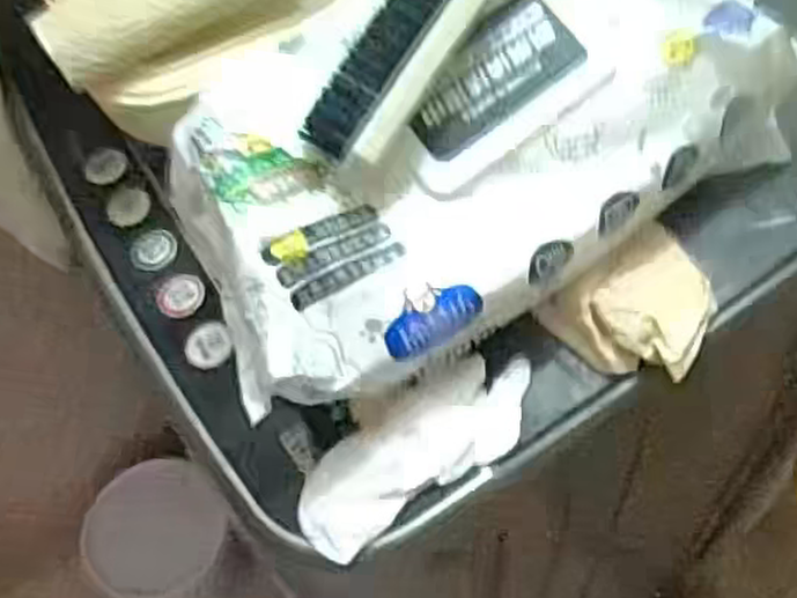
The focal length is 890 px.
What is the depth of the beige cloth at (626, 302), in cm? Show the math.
Edges: (584, 360), (703, 271)
Physical size ≈ 6.6 cm
Size in the image = √((703 − 584)² + (360 − 271)²) = 149 px
Distance from the camera = focal length × physical size / size in the image = 890 × 6.6 / 149 = 39.4 cm
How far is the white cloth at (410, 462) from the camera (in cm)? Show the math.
Edges: (299, 525), (531, 365)
Physical size ≈ 11.9 cm
Size in the image = √((531 − 299)² + (525 − 365)²) = 282 px
Distance from the camera = focal length × physical size / size in the image = 890 × 11.9 / 282 = 37.6 cm
